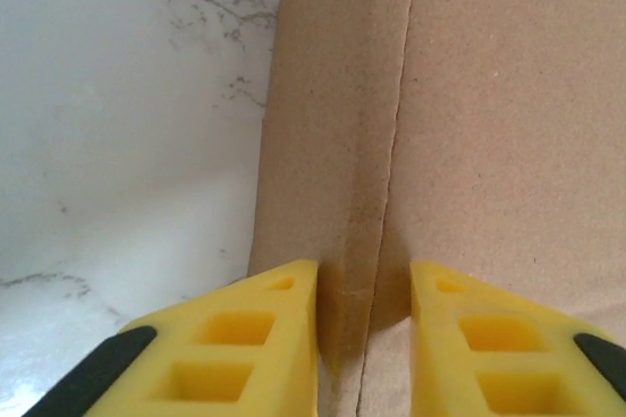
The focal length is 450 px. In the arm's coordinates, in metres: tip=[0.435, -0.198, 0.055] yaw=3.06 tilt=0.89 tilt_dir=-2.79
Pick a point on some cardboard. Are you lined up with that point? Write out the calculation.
Cardboard: at (492, 112)
Spot straight below the gripper: (365, 285)
Gap right in the image ≈ 0.042 m
Gap up in the image ≈ 0.035 m
Image right, in the arm's axes = (cos(yaw), sin(yaw)) = (cos(3.06), sin(3.06)) = (-0.997, 0.082)
Image up, in the arm's axes = (-sin(yaw), cos(yaw)) = (-0.082, -0.997)
Move = gap right × image right + gap up × image up = 0.042 × (-0.997, 0.082) + 0.035 × (-0.082, -0.997) = (-0.045, -0.031) m
Goal = tip + move = (0.435, -0.198) + (-0.045, -0.031) = (0.390, -0.229) m
Length of the move = √((-0.045)² + (-0.031)²) = 0.055 m
Lined up (within 0.02 m)? 0.055 ≥ 0.02, so no
